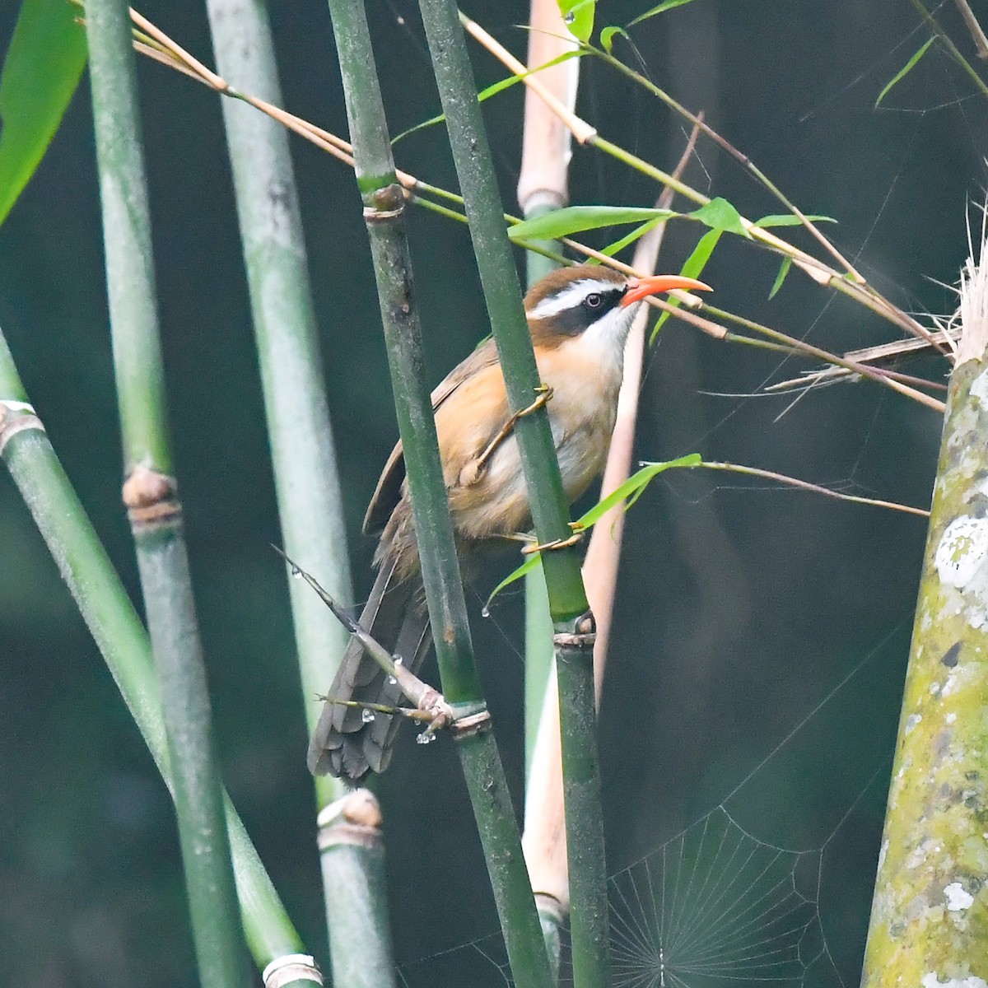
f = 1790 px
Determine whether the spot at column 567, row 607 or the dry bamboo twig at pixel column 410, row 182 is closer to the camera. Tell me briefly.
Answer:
The spot at column 567, row 607 is closer to the camera.
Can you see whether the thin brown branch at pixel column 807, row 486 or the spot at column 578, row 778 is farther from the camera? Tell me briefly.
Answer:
Farther: the thin brown branch at pixel column 807, row 486
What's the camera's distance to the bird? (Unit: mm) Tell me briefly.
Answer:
656 mm or so.
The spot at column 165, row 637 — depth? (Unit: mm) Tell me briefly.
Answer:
Estimated at 414 mm.
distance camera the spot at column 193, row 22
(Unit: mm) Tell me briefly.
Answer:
I'd say 800 mm.
